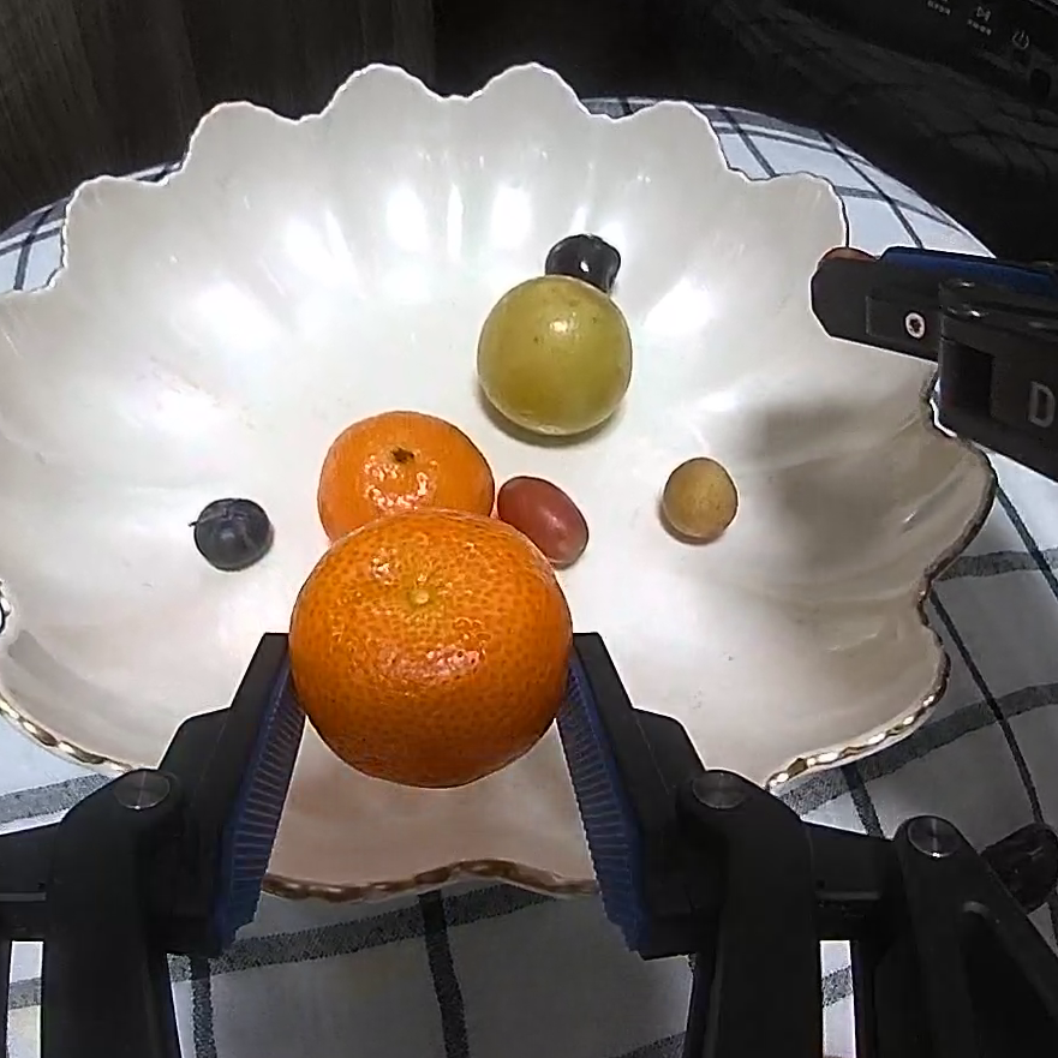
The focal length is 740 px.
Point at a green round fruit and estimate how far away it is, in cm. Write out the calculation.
Location: (557, 356)
Opposite edges: (554, 275), (554, 435)
Apparent size = 435 - 275 = 160 px
True size: about 4.7 cm
Distance from the camera = focal length * true size / apparent size = 740 * 4.7 / 160 = 21.7 cm
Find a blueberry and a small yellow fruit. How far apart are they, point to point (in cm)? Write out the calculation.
Blueberry: at (233, 532), depth: about 20.1 cm
Small yellow fruit: at (700, 498), depth: about 19.9 cm
Offset in the image plane: about 13.2 cm
Depth offset = 20.1 - 19.9 = 0.2 cm
Total distance = sqrt(offset in the image plane^2 + depth offset^2) = sqrt(13.2^2 + 0.2^2) = 13.2 cm
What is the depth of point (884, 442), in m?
0.184
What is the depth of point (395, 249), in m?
0.277
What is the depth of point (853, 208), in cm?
30.9
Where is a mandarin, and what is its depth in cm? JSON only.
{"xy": [426, 596], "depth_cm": 10.1}
